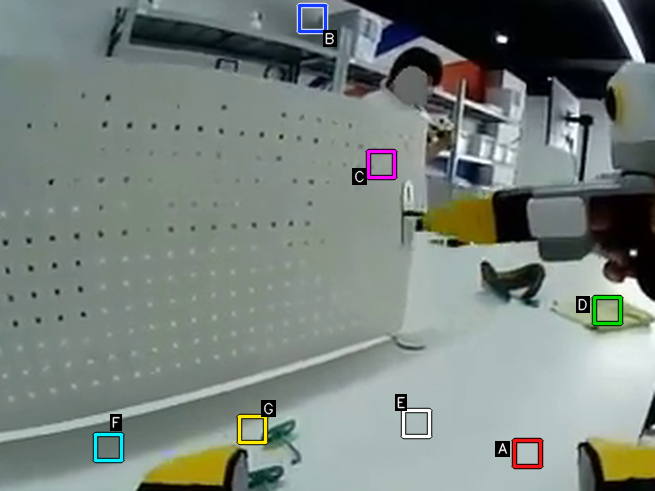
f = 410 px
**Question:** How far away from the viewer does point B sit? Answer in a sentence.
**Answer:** Along the camera's viewing axis, point B is 125.1 in out.

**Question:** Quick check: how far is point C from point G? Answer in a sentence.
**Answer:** The direct distance between point C and point G works out to 15.4 in.

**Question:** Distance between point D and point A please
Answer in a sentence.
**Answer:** A straight line from point D to point A would be 25.5 in long.

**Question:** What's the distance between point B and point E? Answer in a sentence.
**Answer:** The real-world distance between point B and point E is approximately 137.6 in.

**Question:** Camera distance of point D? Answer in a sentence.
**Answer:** The range from the camera to point D is 32.2 in.

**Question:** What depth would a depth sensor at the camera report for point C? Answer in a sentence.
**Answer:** Point C is at a depth of 23.0 in.

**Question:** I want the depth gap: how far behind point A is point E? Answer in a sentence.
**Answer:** The additional distance from the camera to point E, beyond point A, is 2.7 in.

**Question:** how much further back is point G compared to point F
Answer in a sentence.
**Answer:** In this image, point G is behind point F by roughly 2.7 in.

